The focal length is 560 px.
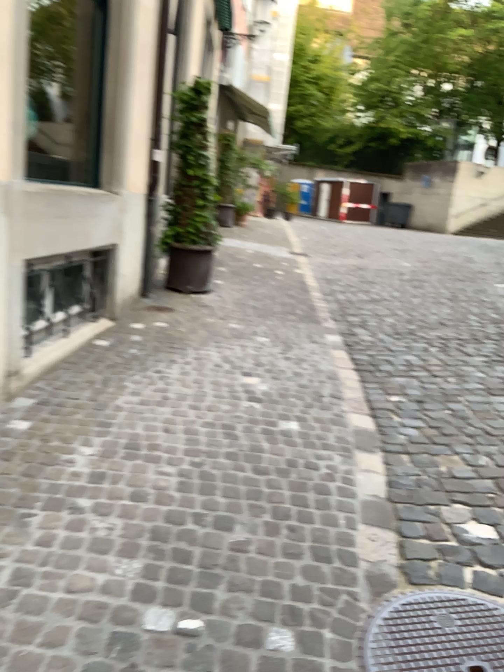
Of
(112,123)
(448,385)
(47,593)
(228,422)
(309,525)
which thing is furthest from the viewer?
(112,123)

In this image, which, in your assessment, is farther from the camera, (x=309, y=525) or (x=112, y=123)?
(x=112, y=123)

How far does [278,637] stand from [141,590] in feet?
1.58

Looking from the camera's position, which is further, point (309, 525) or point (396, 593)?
point (309, 525)

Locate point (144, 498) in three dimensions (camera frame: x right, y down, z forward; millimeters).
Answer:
(-462, 700, 2396)

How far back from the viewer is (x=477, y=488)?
2.74 meters

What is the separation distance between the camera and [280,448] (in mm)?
2969

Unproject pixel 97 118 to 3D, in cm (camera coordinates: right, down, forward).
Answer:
(-123, -170, 445)

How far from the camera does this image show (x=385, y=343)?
4973 millimetres

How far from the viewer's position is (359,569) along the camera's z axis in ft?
7.05

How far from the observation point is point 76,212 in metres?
3.64

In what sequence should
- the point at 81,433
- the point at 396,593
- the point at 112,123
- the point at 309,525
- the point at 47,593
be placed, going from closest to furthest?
the point at 47,593
the point at 396,593
the point at 309,525
the point at 81,433
the point at 112,123

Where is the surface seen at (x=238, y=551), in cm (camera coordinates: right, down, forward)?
(-5, 83, 216)

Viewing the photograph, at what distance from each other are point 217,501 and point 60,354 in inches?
73.9

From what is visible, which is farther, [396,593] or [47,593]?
[396,593]

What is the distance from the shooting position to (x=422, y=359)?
4.59 metres

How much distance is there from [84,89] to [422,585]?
4187mm

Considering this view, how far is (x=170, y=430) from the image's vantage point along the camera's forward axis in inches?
118

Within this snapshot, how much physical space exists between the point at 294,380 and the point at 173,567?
2.06 m

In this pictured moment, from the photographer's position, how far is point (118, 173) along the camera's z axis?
14.6ft

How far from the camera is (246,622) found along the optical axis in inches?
72.2

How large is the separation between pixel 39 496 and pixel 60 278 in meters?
1.98

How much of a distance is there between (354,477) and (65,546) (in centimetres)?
138
